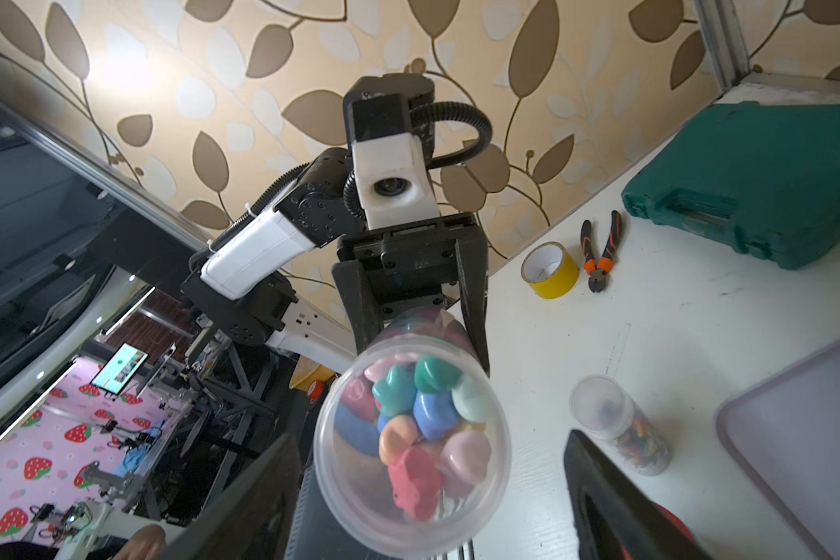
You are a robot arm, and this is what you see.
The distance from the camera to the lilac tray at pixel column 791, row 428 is 11 inches.
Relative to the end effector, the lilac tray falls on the right.
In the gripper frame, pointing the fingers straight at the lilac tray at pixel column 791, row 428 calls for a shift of 13 inches to the right and 6 inches down.
